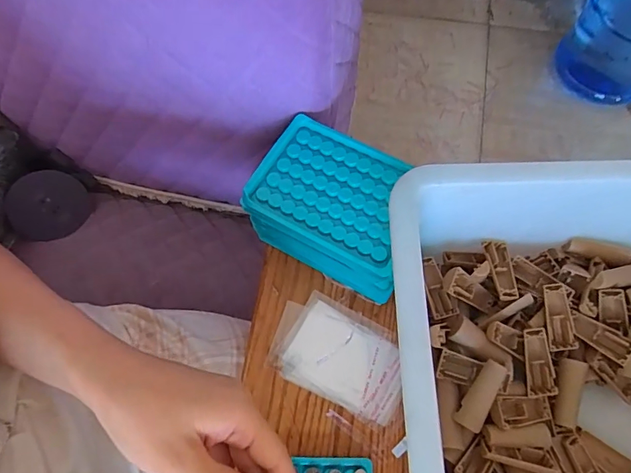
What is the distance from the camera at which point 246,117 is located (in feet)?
1.271

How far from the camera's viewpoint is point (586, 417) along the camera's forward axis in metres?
0.339

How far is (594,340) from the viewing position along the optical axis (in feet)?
1.085

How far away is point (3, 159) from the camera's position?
471mm

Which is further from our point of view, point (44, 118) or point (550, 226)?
point (44, 118)

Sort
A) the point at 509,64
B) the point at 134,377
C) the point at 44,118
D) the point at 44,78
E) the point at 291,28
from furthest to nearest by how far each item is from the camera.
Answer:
the point at 509,64
the point at 44,118
the point at 44,78
the point at 291,28
the point at 134,377

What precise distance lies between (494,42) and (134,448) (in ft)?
3.977

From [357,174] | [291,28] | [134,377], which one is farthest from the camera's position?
[357,174]

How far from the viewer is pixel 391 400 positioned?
1.179 ft

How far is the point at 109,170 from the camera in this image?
526 millimetres

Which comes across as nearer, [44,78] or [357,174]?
[357,174]

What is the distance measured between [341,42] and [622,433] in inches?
14.99

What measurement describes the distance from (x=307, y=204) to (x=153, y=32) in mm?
175

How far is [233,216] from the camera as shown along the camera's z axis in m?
0.548

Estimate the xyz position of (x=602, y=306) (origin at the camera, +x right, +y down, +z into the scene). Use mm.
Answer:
(220, 54, 337)

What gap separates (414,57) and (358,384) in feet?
3.233

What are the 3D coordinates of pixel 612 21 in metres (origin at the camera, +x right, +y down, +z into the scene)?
(0.625, -0.452, 0.924)

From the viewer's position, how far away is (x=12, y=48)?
0.392 m

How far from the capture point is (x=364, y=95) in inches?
43.60

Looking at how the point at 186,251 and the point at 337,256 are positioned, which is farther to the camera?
the point at 186,251

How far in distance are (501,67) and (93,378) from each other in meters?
1.161

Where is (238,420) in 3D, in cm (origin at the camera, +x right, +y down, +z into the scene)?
(-4.1, 9.8, 23.3)

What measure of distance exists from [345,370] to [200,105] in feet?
0.853
